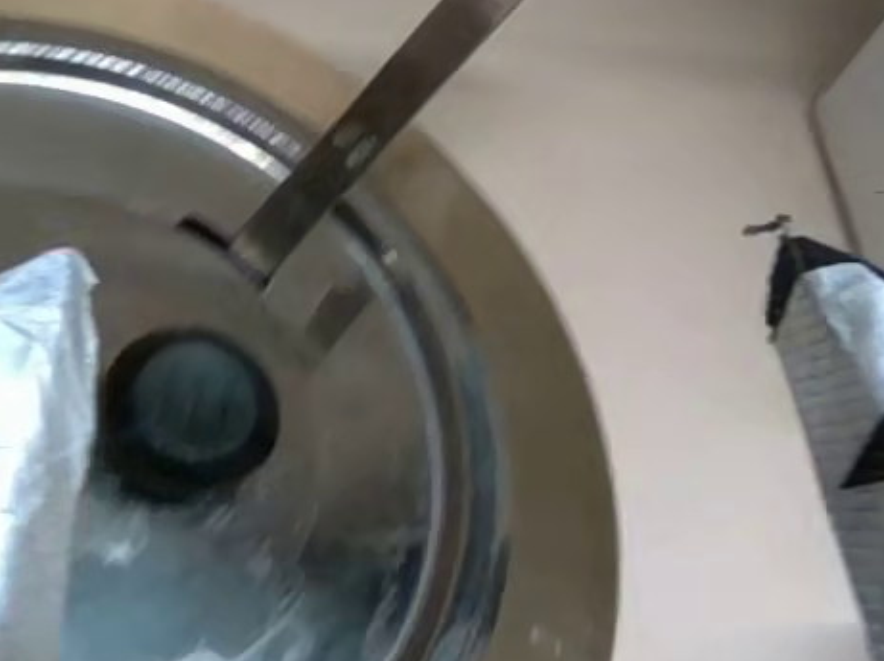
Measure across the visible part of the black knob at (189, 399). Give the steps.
True span ≈ 4.0 cm
Edges: (189, 330), (189, 497)
Span in pixels = 497 − 330 = 167 px
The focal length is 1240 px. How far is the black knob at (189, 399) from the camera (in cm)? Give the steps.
Distance from the camera = focal length × true span / span in pixels = 1240 × 4.0 / 167 = 29.7 cm
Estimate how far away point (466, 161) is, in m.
0.389
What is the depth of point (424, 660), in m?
0.300
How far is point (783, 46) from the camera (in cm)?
45.6
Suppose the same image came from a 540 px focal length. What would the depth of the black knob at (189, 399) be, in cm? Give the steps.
Distance from the camera = focal length × true span / span in pixels = 540 × 4.0 / 167 = 12.9 cm
